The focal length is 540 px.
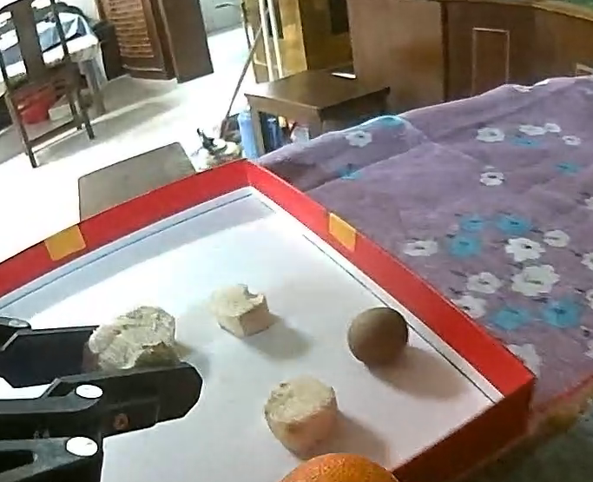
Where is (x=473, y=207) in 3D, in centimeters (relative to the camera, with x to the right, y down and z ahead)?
(11.2, -2.5, 33.3)

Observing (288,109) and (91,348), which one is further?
(288,109)

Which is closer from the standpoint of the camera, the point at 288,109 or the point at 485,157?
the point at 485,157

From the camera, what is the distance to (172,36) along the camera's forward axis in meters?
3.48

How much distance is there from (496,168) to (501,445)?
0.25 m

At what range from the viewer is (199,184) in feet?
1.19

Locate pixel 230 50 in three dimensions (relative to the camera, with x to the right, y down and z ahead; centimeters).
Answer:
(-52.0, -152.7, 403.8)

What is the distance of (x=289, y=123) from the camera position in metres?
1.90

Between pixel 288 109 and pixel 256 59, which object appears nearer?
pixel 288 109

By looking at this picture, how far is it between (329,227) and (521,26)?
1.30 metres

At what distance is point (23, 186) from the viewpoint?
257.2 centimetres

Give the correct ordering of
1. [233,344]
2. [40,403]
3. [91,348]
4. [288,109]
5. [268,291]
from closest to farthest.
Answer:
[40,403] < [91,348] < [233,344] < [268,291] < [288,109]

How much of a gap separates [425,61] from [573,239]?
1.31m

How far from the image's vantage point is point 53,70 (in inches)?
106.68

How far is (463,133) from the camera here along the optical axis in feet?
1.40

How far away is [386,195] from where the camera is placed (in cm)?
35.7

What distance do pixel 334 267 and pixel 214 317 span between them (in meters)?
0.07

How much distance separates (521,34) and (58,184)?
6.920ft

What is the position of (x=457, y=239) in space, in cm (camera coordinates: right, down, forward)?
(9.3, -0.3, 30.4)

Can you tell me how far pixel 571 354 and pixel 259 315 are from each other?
146 mm

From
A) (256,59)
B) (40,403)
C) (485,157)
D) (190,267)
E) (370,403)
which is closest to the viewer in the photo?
(40,403)

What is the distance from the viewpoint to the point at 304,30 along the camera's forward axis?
6.796 ft

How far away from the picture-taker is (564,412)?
185 mm
